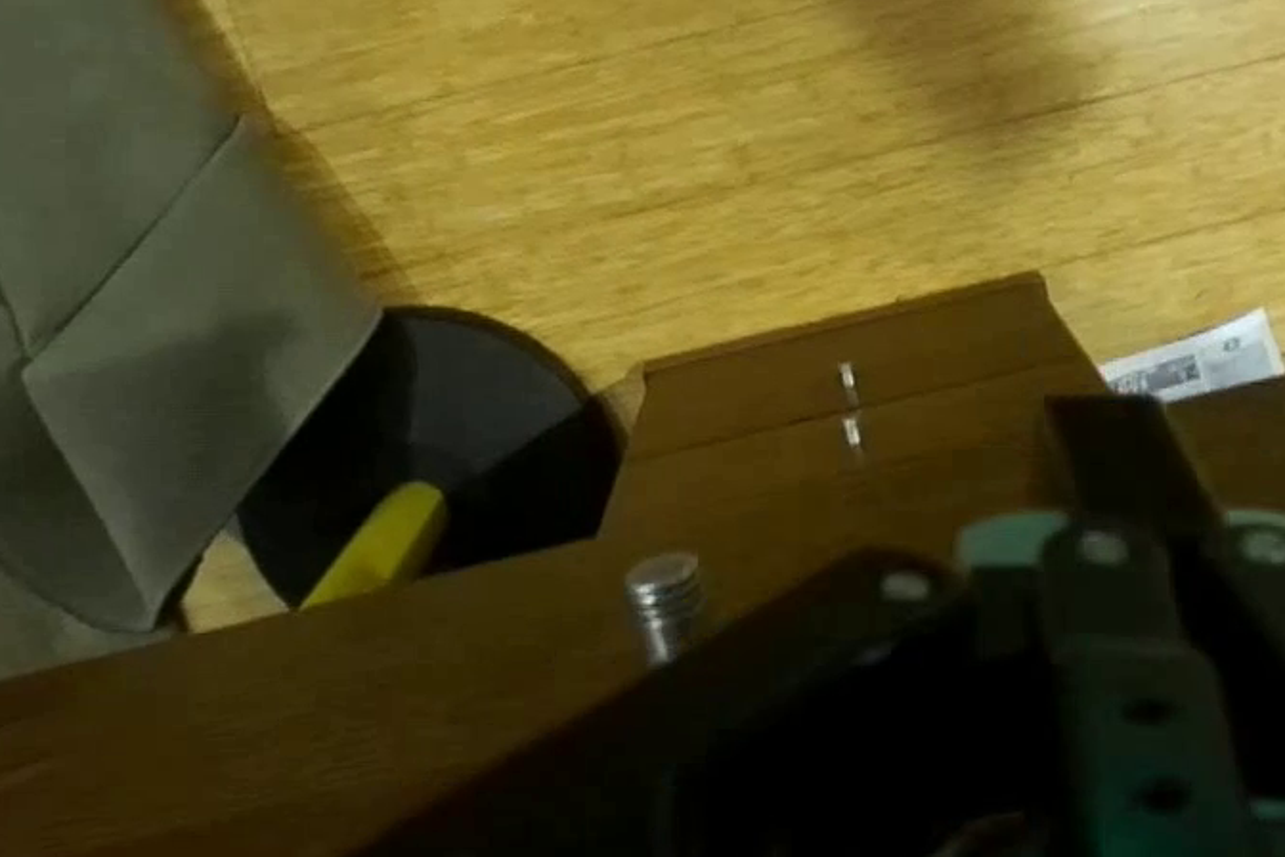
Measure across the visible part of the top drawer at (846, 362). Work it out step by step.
True size ≈ 34.6 cm
Opposite edges: (641, 408), (1055, 316)
Size in the image = √((1055 − 641)² + (408 − 316)²) = 424 px
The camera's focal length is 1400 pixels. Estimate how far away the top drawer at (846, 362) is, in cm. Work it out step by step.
Depth = focal length × true size / size in the image = 1400 × 34.6 / 424 = 114.2 cm
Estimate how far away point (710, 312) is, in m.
1.274
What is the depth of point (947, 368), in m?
1.077
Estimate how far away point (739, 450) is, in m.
1.000
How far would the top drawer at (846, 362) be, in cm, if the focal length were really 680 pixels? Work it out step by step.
Depth = focal length × true size / size in the image = 680 × 34.6 / 424 = 55.5 cm
